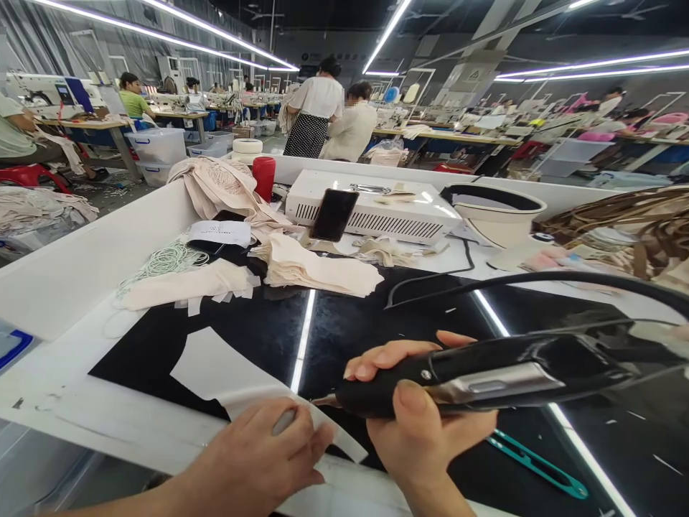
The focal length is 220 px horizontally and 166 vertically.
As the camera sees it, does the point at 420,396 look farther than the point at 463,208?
No

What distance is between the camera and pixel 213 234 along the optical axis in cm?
41.7

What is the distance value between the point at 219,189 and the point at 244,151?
270 millimetres

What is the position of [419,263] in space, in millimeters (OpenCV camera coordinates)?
(152, 15, 601)

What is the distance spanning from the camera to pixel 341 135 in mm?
2298

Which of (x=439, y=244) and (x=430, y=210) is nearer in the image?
(x=430, y=210)

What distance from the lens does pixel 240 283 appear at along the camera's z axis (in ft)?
1.18

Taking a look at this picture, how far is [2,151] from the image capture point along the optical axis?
765 mm

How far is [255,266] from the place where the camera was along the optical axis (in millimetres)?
465

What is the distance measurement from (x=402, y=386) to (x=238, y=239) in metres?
0.41

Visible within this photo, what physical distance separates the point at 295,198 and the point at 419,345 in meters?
0.48

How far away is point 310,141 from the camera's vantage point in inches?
81.39

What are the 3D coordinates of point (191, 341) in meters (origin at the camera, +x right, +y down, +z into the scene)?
(-0.204, 0.157, 0.259)

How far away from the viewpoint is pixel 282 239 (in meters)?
0.42

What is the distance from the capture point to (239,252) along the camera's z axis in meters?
0.45

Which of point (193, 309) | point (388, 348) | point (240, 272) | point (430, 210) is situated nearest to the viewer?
point (388, 348)

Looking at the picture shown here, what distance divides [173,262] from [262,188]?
1.261ft

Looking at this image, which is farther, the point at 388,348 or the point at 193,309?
the point at 193,309

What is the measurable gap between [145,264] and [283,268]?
0.28 meters

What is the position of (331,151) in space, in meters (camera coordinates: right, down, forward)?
(-0.144, -1.428, 2.346)

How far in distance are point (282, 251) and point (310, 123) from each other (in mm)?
2176

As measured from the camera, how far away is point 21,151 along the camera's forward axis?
2.753ft

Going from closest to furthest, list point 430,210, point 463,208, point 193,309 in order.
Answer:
1. point 193,309
2. point 430,210
3. point 463,208
